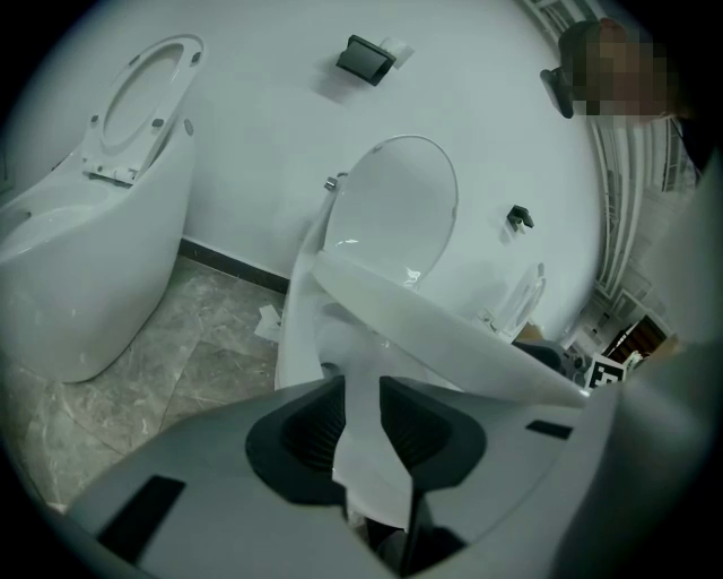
Prompt: Does the lid at <395, 208> or the bowl at <297, 334> sit farther from the camera?
Response: lid

Prompt: Depth to the surface at <426, 406>, please. Measure in cm. No need to be exact.
Response: 6

Prompt: Depth of the surface at <512, 285> from the viewer in cm? No need to be exact.
Response: 114

Prompt: Would you say the surface at <383, 215> sits under 63 cm away from the camera? Yes or no?
Response: Yes

Prompt: Looking at this photo, what's the depth of the surface at <251, 357> in cm? No need to be exact.
Response: 50

Prompt: Give the depth of the surface at <282, 174> relative to the camera. Measure in cm. No need to be exact.
Response: 56

Prompt: How far does the camera sit from the surface at <377, 357> in cm? No need to be exact.
Response: 49

Prompt: distance from camera to the surface at <214, 202> in cm? No need to be exact.
Response: 55

